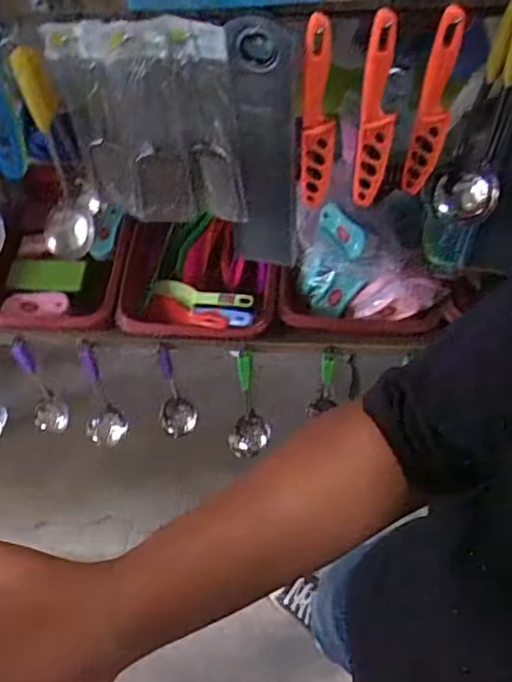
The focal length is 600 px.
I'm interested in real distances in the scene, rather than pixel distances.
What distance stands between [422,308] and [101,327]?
19.49 inches

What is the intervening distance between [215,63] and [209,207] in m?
0.186

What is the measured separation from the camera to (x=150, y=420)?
1414 mm

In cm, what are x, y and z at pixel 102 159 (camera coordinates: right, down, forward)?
(-17.4, -20.5, 67.1)

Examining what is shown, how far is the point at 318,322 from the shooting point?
0.923m

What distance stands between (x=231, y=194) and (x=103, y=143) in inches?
6.02

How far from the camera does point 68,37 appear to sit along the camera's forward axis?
0.541m

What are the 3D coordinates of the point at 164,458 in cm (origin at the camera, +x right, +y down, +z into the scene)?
(-22.1, 28.2, 145.6)

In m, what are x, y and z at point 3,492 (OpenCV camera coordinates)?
(-0.625, 0.373, 1.483)

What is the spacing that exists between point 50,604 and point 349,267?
2.351ft

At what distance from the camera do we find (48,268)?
1.046 meters

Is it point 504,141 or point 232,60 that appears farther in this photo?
point 504,141

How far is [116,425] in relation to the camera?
1.134m

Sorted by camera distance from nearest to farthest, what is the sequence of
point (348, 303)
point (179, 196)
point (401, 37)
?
point (401, 37)
point (179, 196)
point (348, 303)

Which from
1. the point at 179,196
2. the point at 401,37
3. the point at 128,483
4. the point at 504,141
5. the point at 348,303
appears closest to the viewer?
the point at 401,37

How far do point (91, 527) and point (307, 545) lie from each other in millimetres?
1224

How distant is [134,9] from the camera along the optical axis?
0.519 metres

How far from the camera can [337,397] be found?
1633 mm

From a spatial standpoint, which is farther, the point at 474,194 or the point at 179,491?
the point at 179,491

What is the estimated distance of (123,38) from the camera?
1.751 feet

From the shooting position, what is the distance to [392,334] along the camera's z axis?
36.57 inches

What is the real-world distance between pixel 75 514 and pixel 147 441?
0.842 ft

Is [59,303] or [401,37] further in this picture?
[59,303]
